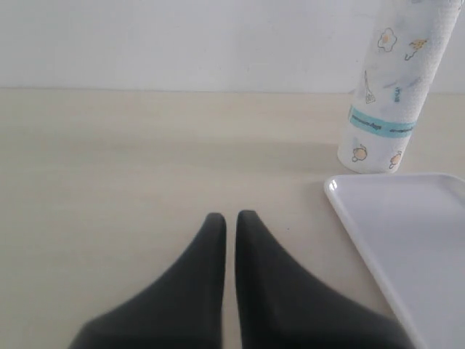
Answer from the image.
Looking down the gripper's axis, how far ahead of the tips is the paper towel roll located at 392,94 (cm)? 31.6 centimeters.
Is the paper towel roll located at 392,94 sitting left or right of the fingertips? Right.
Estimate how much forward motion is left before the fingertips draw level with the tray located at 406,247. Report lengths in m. 0.200 meters.
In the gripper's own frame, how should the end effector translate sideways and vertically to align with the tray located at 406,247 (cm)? 17.0 centimeters to the right, 13.4 centimeters down.
